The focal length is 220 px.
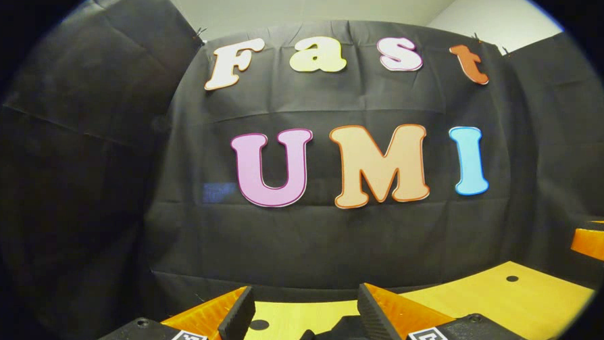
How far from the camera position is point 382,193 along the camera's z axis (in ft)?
2.10

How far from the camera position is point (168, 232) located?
2.208 ft

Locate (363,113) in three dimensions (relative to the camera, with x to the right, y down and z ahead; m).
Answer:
(0.208, -0.219, 0.684)

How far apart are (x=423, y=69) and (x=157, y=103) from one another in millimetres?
1066

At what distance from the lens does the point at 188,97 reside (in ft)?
2.65

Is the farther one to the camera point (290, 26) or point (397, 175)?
point (290, 26)

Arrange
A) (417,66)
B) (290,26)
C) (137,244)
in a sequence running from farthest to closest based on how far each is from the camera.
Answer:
(290,26) > (417,66) > (137,244)

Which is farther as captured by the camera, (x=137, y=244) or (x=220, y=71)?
(x=220, y=71)

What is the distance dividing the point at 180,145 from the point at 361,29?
97.7 cm

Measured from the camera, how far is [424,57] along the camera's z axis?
0.67 meters

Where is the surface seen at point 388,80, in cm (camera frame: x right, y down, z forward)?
(31.8, -38.9, 69.2)

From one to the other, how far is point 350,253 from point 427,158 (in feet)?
1.45

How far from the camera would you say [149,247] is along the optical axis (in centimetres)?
63.8

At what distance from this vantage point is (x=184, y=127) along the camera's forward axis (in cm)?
79.7

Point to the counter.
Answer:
(508, 298)

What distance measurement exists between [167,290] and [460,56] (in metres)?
1.73

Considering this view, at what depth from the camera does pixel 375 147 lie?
0.65 metres

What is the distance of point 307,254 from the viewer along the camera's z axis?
646 millimetres
